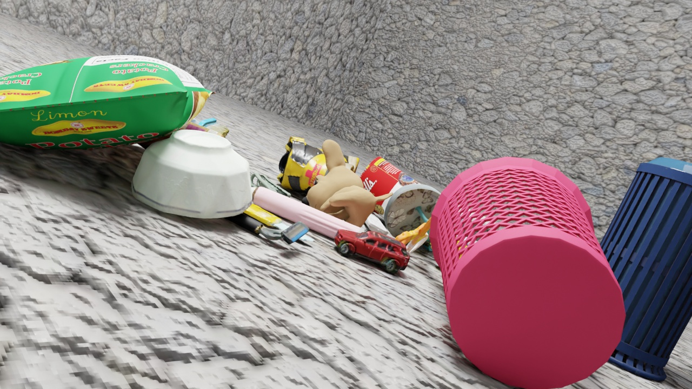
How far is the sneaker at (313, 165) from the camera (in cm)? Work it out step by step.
Opposite edges: (285, 148), (355, 172)
True size across the view ≈ 12.8 cm
Size in pixels = √((355 − 285)² + (172 − 148)²) = 74 px
Focal length ≈ 500 px
Depth = focal length × true size / size in pixels = 500 × 12.8 / 74 = 86.5 cm
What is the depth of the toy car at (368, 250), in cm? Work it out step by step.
Opposite edges: (335, 234), (408, 262)
True size across the view ≈ 9.1 cm
Size in pixels = √((408 − 335)² + (262 − 234)²) = 78 px
Depth = focal length × true size / size in pixels = 500 × 9.1 / 78 = 58.3 cm
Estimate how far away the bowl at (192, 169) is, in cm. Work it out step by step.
Opposite edges: (131, 181), (251, 181)
True size across the view ≈ 11.7 cm
Size in pixels = 251 − 131 = 120 px
Depth = focal length × true size / size in pixels = 500 × 11.7 / 120 = 48.8 cm
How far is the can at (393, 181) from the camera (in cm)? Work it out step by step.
Opposite edges: (375, 211), (413, 178)
True size across the view ≈ 8.7 cm
Size in pixels = √((413 − 375)² + (211 − 178)²) = 50 px
Depth = focal length × true size / size in pixels = 500 × 8.7 / 50 = 87.0 cm
